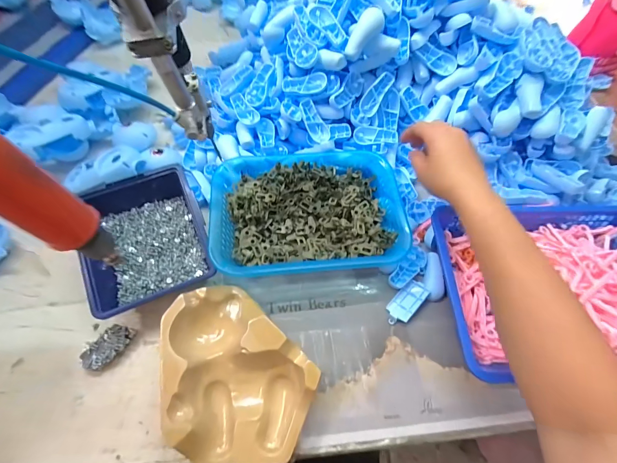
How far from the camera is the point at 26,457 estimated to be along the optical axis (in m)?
0.32

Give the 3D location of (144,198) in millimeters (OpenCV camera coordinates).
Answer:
(-231, -46, 425)

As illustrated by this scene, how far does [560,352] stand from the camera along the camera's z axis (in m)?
0.24

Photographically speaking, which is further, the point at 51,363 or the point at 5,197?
the point at 51,363

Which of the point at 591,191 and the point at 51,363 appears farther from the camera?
the point at 591,191

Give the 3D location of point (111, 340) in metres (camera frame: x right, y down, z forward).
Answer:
(-0.234, 0.129, 0.357)

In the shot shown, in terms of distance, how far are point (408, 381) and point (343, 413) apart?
3.40 inches

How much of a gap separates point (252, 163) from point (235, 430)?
0.34m

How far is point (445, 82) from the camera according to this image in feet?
1.50

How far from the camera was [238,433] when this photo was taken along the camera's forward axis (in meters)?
0.31

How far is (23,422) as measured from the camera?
34.1cm

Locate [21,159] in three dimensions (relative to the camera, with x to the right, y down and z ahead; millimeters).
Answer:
(-148, -37, 155)

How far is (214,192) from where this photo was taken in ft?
1.35

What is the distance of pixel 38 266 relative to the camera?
1.347ft

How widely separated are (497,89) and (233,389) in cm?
51.2

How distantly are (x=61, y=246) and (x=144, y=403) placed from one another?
245mm

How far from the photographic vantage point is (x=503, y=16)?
0.42 meters

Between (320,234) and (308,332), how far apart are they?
132 millimetres

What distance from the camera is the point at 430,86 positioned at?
0.48m

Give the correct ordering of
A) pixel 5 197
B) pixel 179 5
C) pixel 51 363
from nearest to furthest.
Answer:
pixel 5 197 < pixel 179 5 < pixel 51 363

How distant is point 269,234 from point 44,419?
331 millimetres

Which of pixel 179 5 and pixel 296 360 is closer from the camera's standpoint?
pixel 179 5

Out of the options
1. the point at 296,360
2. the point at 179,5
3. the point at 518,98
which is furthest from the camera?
the point at 518,98
